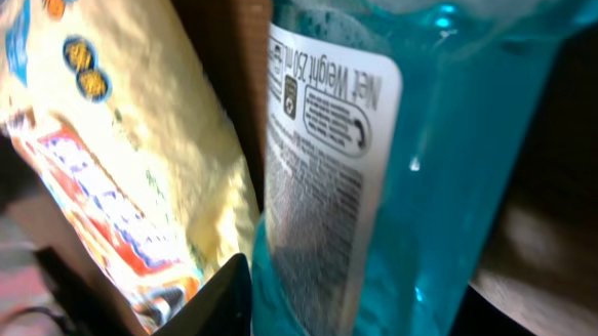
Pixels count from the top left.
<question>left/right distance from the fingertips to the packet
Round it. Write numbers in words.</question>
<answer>seven centimetres to the left</answer>
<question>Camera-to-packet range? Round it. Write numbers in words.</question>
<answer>eleven centimetres</answer>
